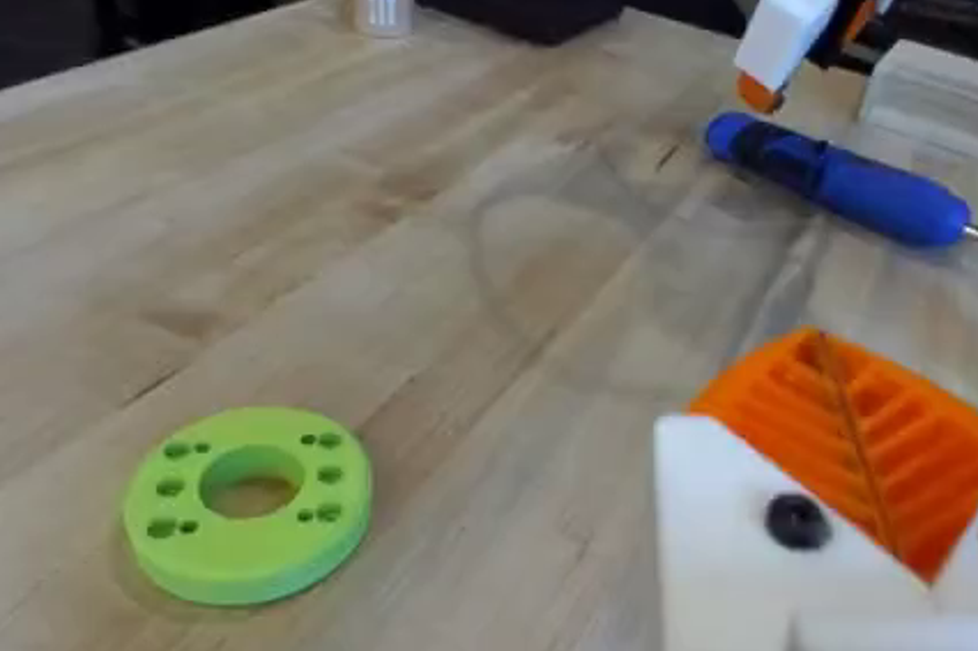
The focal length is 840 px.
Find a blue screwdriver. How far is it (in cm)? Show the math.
Pixel: (870, 192)
Opposite edges: (836, 213), (859, 157)
Size in the image = √((859 − 836)² + (213 − 157)²) = 61 px
Physical size ≈ 4.1 cm
Distance from the camera = focal length × physical size / size in the image = 840 × 4.1 / 61 = 56.5 cm
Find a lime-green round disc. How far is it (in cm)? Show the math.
Pixel: (226, 560)
Opposite edges: (125, 506), (369, 506)
Size in the image = 369 − 125 = 244 px
Physical size ≈ 8.5 cm
Distance from the camera = focal length × physical size / size in the image = 840 × 8.5 / 244 = 29.3 cm
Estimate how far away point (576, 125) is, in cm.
66.8
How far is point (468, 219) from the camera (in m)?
0.531
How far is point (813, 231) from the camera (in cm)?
58.8
